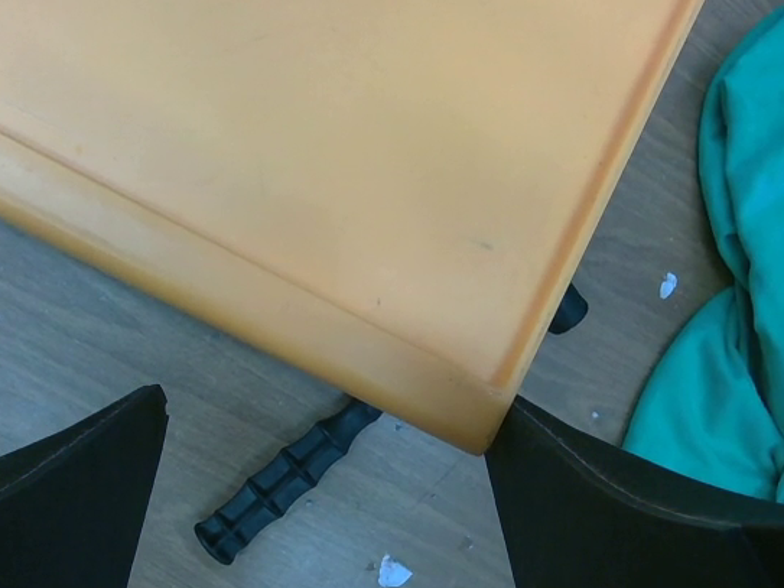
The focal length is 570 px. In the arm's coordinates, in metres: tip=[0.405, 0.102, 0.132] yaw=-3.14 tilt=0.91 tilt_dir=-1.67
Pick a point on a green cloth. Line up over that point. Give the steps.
Green cloth: pixel (716, 418)
Where the gripper would land: (299, 374)
Offset right in the picture ~ 0.203 m
Offset up in the picture ~ -0.025 m
Picture right, in the arm's axes = (cos(yaw), sin(yaw)) = (cos(-3.14), sin(-3.14)) = (-1.000, -0.002)
Picture up, in the arm's axes = (-sin(yaw), cos(yaw)) = (0.002, -1.000)
Move = offset right * picture right + offset up * picture up = 0.203 * (-1.000, -0.002) + (-0.025) * (0.002, -1.000) = (-0.203, 0.025) m
Goal = tip + move = (0.405, 0.102) + (-0.203, 0.025) = (0.202, 0.127) m
Length of the move = sqrt((-0.203)**2 + 0.025**2) = 0.205 m
Lined up before the move (within 0.02 m)? 0.205 >= 0.02, so no
